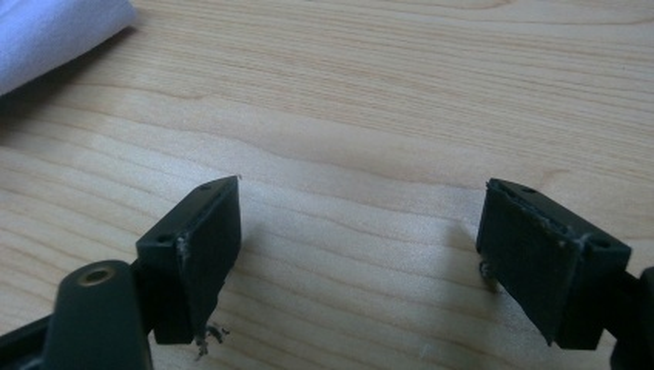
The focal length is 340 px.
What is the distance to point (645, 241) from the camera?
4.07 inches

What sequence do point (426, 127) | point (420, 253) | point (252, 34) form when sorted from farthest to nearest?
1. point (252, 34)
2. point (426, 127)
3. point (420, 253)

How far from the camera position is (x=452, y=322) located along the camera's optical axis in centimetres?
9.2

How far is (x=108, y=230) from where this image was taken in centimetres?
10.6

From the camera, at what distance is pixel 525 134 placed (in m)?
0.123

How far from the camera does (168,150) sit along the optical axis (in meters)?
0.121

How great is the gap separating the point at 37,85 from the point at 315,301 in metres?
0.143

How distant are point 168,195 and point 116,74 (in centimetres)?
6.6

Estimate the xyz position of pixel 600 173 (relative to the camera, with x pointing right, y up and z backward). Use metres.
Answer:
(0.095, 0.004, -0.115)

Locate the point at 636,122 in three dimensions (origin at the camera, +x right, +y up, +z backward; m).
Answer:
(0.117, 0.023, -0.126)

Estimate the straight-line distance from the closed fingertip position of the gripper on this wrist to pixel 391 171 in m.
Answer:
0.018

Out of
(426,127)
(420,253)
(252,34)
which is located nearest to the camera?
(420,253)

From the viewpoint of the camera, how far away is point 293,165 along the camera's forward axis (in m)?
0.117

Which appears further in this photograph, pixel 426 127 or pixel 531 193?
pixel 426 127

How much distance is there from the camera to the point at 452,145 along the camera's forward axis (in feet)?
0.397

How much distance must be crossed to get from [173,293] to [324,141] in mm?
75

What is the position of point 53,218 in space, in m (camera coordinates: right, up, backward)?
(-0.089, -0.011, -0.108)

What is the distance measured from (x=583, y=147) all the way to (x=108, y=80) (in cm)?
18.6

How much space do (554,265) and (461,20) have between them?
0.427 ft

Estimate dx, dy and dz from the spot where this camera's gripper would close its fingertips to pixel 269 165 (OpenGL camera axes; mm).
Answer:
(-29, 13, -5)

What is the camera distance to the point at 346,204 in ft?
0.361

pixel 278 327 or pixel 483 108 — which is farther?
pixel 483 108

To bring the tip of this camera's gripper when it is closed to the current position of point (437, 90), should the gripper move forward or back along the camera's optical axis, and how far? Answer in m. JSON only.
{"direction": "forward", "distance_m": 0.021}

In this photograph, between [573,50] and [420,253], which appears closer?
[420,253]

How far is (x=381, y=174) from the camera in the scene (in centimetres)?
11.5

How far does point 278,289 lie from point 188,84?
3.62 inches

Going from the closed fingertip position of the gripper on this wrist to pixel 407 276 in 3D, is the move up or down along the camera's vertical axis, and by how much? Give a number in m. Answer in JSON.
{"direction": "down", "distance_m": 0.021}
